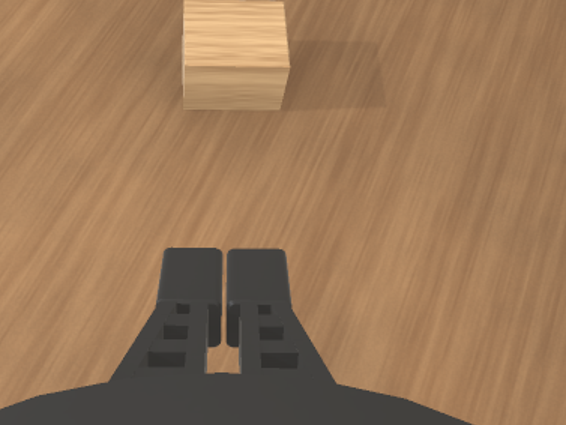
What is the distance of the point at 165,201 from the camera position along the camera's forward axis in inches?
9.39

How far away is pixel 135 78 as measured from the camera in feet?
0.84

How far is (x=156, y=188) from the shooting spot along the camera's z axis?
9.46 inches

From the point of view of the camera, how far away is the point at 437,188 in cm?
25.4

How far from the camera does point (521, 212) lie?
255 mm

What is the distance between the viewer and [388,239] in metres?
0.24

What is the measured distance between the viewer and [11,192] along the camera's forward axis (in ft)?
0.76

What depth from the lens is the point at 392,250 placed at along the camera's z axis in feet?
0.80

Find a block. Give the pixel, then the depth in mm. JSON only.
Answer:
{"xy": [234, 54], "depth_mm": 235}
